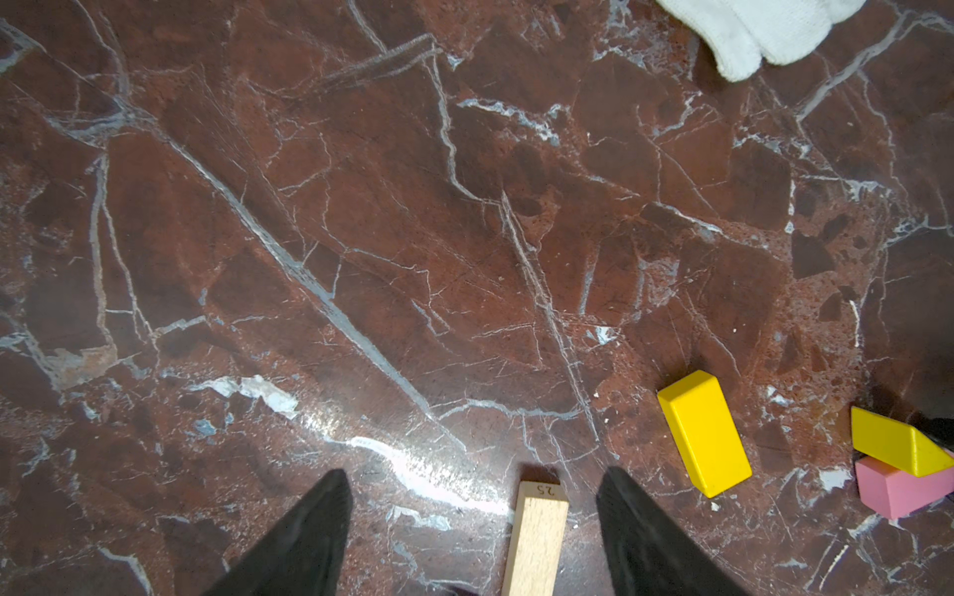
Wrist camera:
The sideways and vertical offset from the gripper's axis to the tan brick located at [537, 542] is 0.034 meters to the right and 0.105 meters down.
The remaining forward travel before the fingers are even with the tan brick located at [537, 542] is 0.043 meters.
